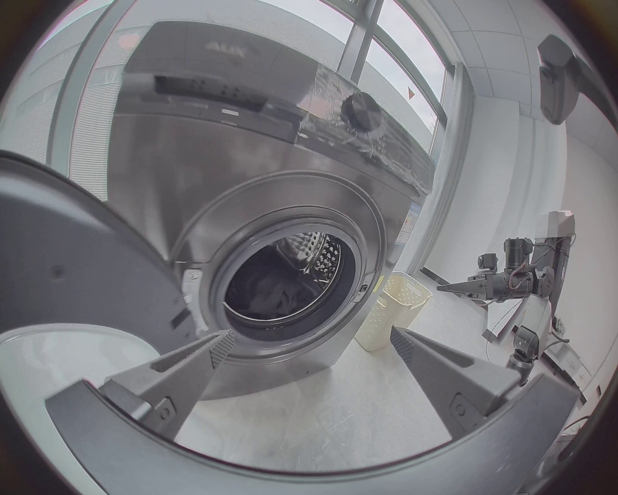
<question>Say the depth of pixel column 435, row 242.</question>
<answer>2028 millimetres</answer>
<question>From where this photo was taken, how far away is pixel column 253, row 352?</question>
<answer>333 millimetres</answer>
<question>Distance from pixel column 287, row 222 to pixel column 253, row 352?</question>
<answer>310 millimetres</answer>
<question>From the camera, how far is pixel column 287, row 222?</question>
<answer>230 millimetres</answer>
<question>How do pixel column 389, row 355 and pixel column 339, row 326 compare, which is closer to the camera?</question>
<answer>pixel column 339, row 326</answer>
<question>Is pixel column 260, row 289 at less than 200 millimetres from the camera?</question>
<answer>no</answer>
